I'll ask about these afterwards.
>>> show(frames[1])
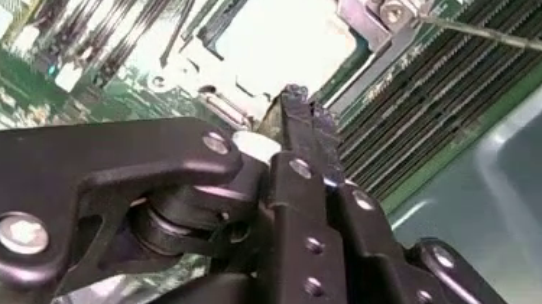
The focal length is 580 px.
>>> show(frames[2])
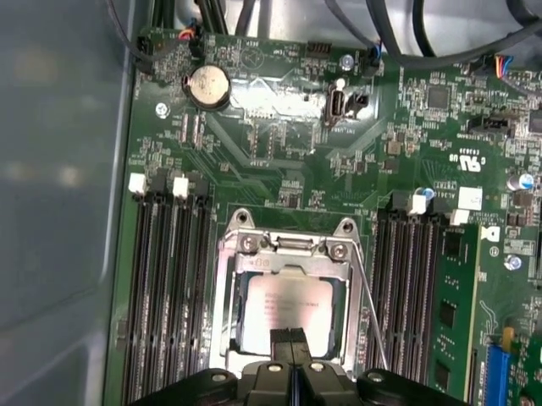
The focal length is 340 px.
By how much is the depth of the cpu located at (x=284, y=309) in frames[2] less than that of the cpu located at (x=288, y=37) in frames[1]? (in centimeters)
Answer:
4.9 centimetres
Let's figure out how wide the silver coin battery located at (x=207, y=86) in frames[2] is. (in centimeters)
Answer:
approximately 2.4 centimetres
